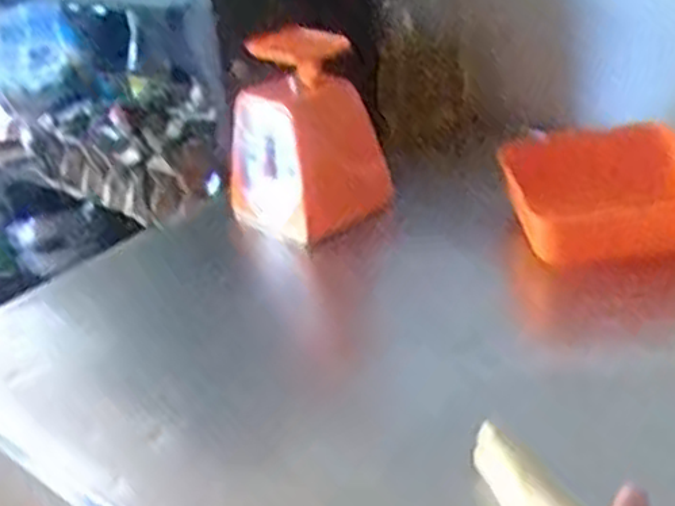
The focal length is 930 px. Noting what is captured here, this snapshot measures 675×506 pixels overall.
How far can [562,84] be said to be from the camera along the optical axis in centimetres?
101.1

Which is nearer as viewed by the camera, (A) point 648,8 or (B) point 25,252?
(A) point 648,8

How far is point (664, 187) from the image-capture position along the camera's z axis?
71.9cm

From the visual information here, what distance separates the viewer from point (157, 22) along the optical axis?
4.329 ft

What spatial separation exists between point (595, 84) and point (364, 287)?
338 mm

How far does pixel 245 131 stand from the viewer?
0.85 m

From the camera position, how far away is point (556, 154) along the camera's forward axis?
0.77m

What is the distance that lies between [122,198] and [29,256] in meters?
0.72

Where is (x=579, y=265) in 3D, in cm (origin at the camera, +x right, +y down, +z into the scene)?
(17.8, 0.9, 68.1)

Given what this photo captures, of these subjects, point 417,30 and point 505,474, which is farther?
point 417,30

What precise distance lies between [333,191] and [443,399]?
302 mm

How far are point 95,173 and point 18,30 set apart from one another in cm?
38.3

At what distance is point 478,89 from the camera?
3.316 ft

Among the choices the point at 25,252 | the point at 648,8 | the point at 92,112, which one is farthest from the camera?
the point at 25,252

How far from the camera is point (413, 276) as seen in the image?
3.450 feet

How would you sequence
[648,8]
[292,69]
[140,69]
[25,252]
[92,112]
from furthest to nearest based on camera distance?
[25,252] → [140,69] → [92,112] → [648,8] → [292,69]

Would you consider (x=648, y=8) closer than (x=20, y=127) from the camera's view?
Yes

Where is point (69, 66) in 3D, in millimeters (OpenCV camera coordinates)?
(-449, -312, 1566)

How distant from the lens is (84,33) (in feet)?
5.08

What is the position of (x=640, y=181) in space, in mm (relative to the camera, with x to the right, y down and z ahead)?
(238, -56, 727)

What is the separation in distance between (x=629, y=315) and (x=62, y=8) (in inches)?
44.29

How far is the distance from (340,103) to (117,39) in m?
0.94

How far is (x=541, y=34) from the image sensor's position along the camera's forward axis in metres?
1.00
